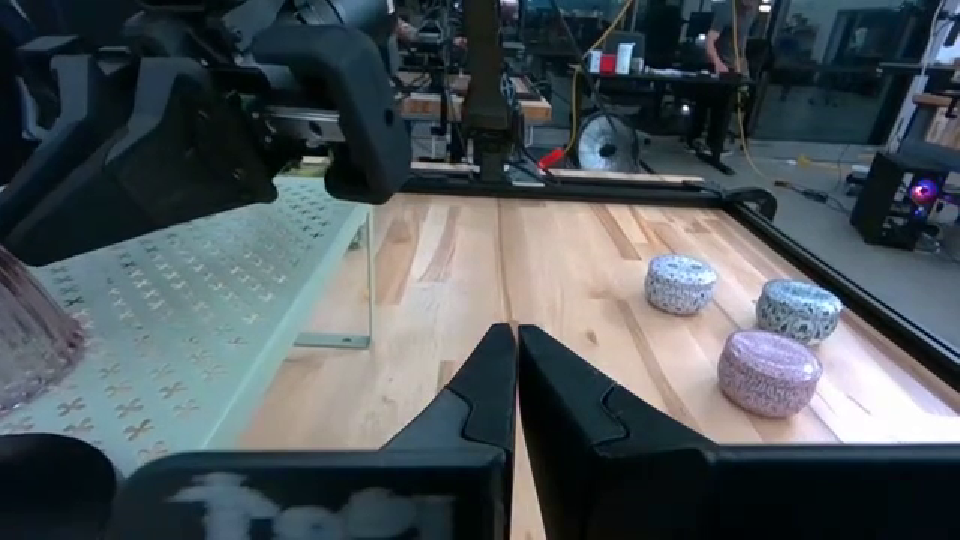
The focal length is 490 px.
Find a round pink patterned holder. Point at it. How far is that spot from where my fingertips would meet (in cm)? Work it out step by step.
Where the fingertips would meet: at (524, 350), depth ≈ 10.9 cm
Round pink patterned holder: at (768, 368), depth ≈ 32.8 cm
Ahead = object depth - fingertip depth = 32.8 - 10.9 = 21.9 cm
Right of the fingertips ≈ 18.7 cm
Down from the fingertips ≈ 5.0 cm
Straight-line distance = sqrt(ahead^2 + right^2 + down^2) = sqrt(21.9^2 + 18.7^2 + 5.0^2) = 29.2 cm
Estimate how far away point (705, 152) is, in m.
4.607
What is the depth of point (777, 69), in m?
4.473
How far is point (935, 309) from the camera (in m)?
2.182
